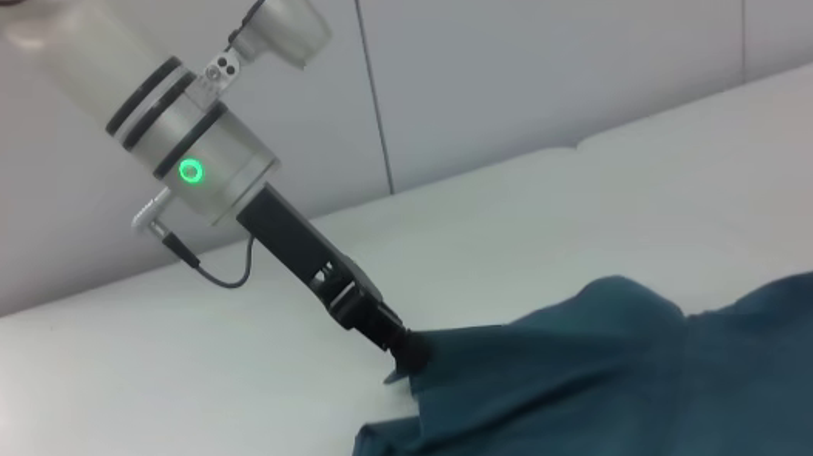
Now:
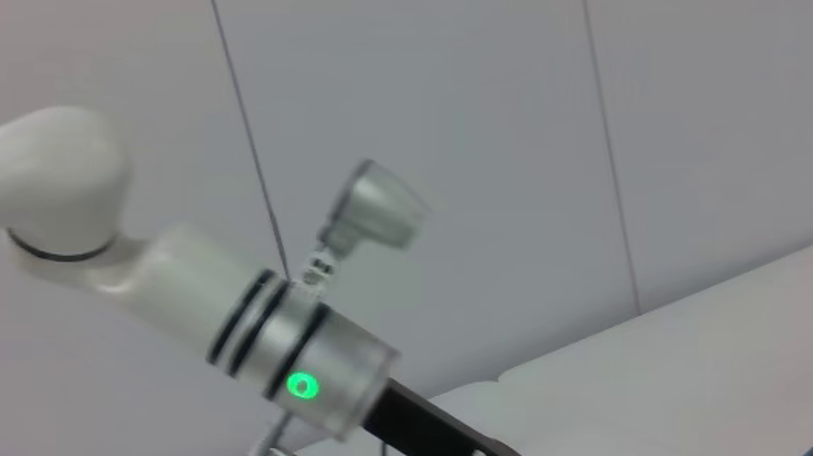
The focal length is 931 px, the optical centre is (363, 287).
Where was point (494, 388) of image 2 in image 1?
[570, 157]
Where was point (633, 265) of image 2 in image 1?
[746, 27]
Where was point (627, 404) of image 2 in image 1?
[715, 185]
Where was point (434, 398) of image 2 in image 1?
[504, 162]
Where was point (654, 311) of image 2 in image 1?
[760, 82]
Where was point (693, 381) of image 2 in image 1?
[793, 164]
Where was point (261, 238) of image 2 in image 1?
out of view
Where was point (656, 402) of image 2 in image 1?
[748, 185]
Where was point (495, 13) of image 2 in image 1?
out of view
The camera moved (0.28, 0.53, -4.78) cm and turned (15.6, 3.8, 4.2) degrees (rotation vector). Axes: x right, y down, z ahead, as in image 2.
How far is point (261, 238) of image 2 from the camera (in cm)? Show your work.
Match in image 1: out of view, so can't triangulate
Depth ≈ 83.8 cm
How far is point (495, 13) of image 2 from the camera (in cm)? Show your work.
Match in image 1: out of view, so can't triangulate
Depth ≈ 87.2 cm
